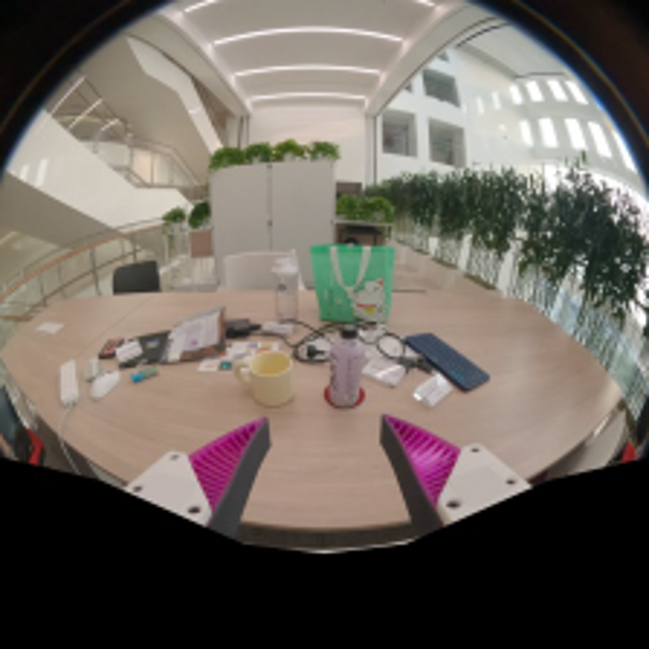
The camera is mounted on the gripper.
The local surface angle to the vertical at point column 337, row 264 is 2°.
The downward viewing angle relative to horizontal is 26°.
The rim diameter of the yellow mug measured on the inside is 8.6 cm.
